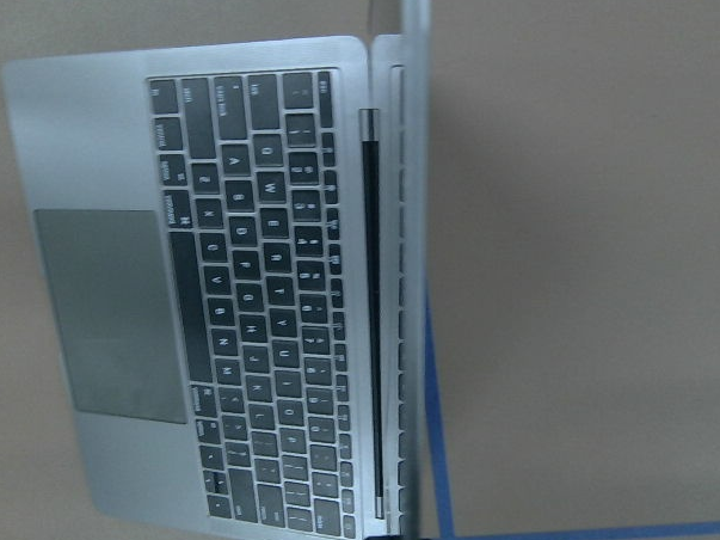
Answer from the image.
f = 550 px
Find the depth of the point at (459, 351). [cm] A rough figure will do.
34 cm
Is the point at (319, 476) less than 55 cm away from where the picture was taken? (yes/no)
yes
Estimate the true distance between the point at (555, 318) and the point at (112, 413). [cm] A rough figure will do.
28 cm
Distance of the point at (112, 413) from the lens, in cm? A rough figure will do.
35 cm
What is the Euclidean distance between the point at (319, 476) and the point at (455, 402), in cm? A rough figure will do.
10 cm
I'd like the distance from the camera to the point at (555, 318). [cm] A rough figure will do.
33 cm
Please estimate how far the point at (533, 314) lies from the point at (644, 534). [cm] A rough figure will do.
17 cm
